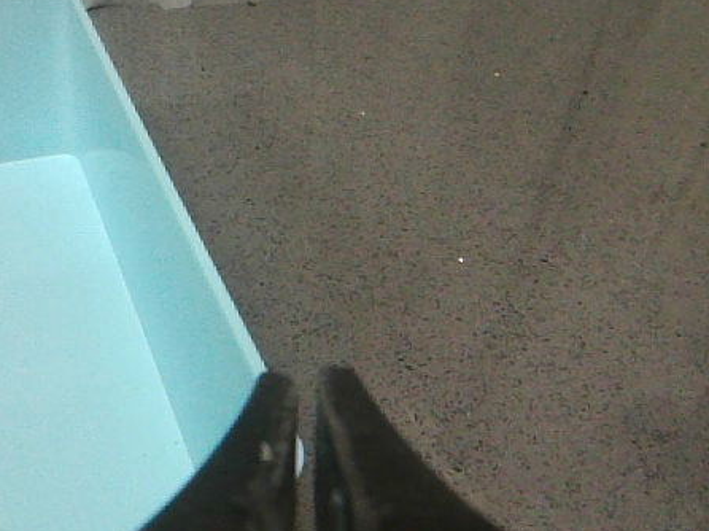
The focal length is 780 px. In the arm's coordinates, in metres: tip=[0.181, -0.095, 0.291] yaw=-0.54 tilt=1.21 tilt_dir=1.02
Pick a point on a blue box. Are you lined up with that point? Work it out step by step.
Blue box: at (26, 356)
Spot straight below the gripper: below the picture
Offset right in the picture ≈ -0.115 m
Offset up in the picture ≈ 0.167 m
Picture right, in the arm's axes = (cos(yaw), sin(yaw)) = (cos(-0.54), sin(-0.54)) = (0.858, -0.514)
Picture up, in the arm's axes = (-sin(yaw), cos(yaw)) = (0.514, 0.858)
Move = offset right × picture right + offset up × picture up = -0.115 × (0.858, -0.514) + 0.167 × (0.514, 0.858) = (-0.013, 0.202) m
New position = tip + move = (0.181, -0.095) + (-0.013, 0.202) = (0.168, 0.107) m
Distance to move = √((-0.013)² + 0.202²) = 0.202 m
Lined up (within 0.02 m)? 0.202 ≥ 0.02, so no
